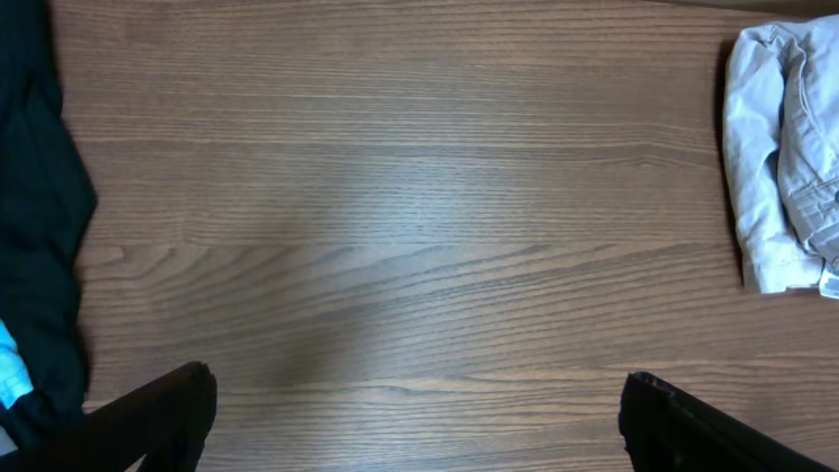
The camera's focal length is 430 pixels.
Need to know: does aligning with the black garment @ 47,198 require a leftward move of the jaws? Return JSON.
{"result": true}
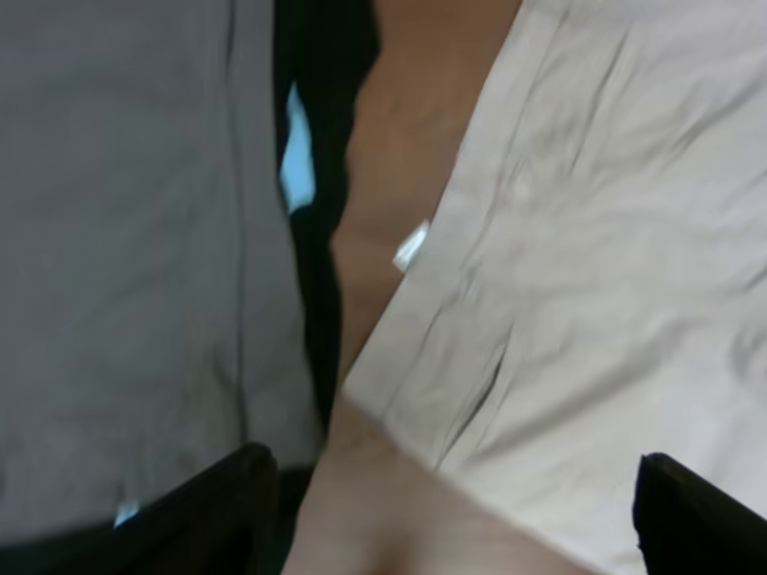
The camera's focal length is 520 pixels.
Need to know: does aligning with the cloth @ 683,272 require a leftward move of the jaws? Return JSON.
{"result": false}
